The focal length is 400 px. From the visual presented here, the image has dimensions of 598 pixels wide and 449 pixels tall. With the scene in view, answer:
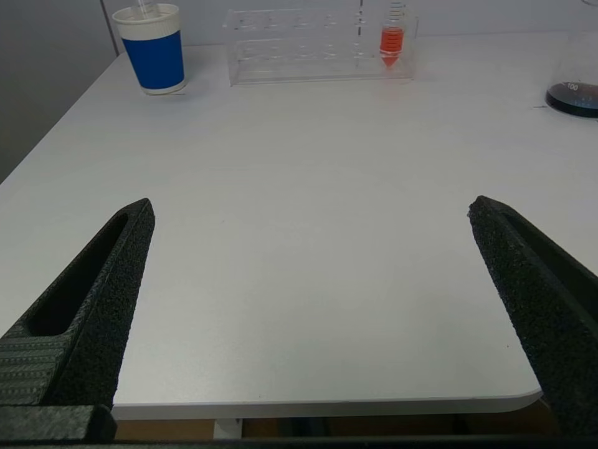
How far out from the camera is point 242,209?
339mm

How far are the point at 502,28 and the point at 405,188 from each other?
1.569 ft

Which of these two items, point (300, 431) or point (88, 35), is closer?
point (300, 431)

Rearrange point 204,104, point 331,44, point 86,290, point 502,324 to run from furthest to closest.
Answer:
point 331,44
point 204,104
point 502,324
point 86,290

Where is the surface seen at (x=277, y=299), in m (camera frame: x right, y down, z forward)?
(-0.015, 0.050, 0.269)

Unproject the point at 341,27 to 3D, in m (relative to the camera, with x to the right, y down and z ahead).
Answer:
(0.069, -0.319, 0.649)

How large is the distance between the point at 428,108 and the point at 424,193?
0.161 metres

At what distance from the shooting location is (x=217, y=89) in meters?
0.527

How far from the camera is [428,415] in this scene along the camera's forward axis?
0.756ft

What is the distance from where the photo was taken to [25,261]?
0.301 meters

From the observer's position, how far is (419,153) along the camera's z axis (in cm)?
39.5

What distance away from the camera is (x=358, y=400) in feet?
0.717

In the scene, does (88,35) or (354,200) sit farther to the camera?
(88,35)

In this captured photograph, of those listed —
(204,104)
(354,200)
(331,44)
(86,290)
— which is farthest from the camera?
(331,44)

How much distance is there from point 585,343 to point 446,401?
164mm

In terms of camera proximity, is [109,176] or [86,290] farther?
[109,176]

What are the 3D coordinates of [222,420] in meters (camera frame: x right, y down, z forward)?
(-0.043, 0.111, 0.227)

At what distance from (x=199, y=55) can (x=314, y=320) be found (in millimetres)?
530

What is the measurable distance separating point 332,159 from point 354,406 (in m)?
0.235

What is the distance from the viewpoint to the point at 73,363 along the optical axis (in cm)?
7.0

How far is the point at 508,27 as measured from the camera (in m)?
0.655

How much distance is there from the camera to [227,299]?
27.0 cm

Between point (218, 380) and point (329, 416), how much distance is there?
0.066m
